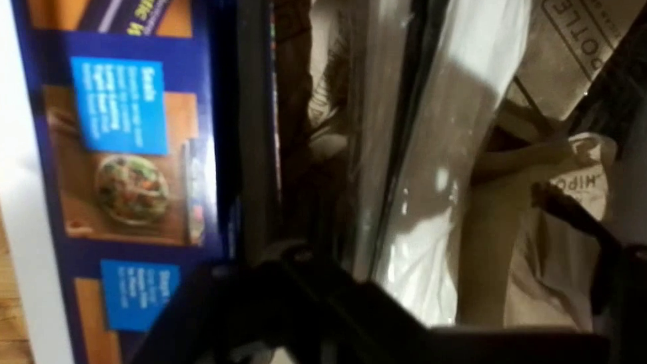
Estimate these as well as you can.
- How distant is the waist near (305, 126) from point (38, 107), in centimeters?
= No waist in this image.
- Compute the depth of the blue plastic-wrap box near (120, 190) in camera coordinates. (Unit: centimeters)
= 15.3
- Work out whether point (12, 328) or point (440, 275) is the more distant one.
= point (12, 328)
